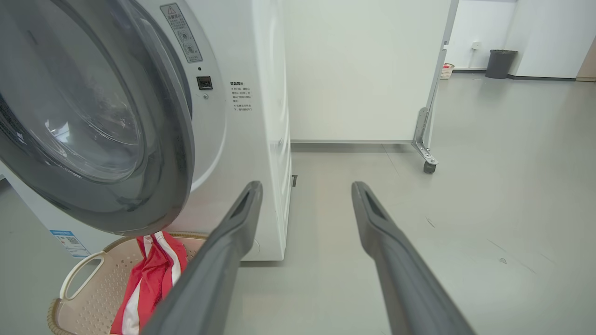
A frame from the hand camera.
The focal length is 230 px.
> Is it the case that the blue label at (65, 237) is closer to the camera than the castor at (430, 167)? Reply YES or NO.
YES.
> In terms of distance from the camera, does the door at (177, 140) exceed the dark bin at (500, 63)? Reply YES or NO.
NO.
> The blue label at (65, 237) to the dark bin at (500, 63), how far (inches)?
Roughly 151.2 inches.
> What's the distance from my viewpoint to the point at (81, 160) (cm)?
Roughly 41.9 centimeters.
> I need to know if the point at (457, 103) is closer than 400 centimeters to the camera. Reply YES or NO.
YES.
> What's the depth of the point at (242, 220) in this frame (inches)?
Roughly 3.4 inches.
